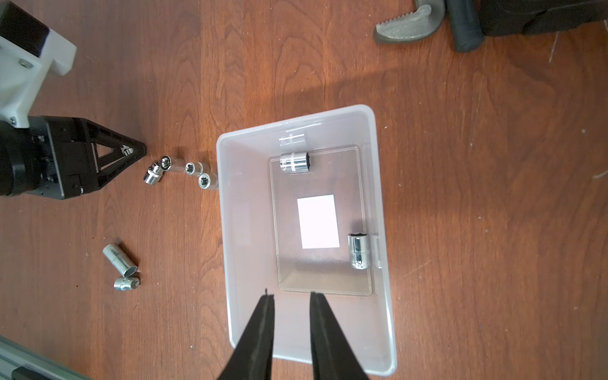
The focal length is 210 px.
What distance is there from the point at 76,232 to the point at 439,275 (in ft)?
1.558

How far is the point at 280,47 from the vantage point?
220mm

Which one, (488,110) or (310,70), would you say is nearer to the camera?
(488,110)

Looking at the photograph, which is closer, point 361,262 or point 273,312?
point 273,312

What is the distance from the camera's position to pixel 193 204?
0.252m

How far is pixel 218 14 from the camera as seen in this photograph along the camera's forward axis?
0.801 ft

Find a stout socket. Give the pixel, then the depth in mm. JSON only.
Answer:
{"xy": [295, 162], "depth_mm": 192}

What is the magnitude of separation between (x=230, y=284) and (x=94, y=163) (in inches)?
7.98

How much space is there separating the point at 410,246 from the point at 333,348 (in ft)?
0.478

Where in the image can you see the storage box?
(244, 230)

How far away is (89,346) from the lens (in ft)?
1.021

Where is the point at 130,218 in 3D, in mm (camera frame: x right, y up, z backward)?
(-217, -40, -285)

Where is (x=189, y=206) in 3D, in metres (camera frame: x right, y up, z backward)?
(-0.124, -0.022, -0.254)

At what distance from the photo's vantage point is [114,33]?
30.2cm

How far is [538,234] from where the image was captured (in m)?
0.156

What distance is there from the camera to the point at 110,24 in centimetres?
30.7

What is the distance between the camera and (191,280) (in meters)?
0.252

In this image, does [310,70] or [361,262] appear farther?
[310,70]

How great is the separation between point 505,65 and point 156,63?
358 millimetres

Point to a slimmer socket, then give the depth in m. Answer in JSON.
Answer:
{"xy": [359, 250], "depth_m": 0.174}
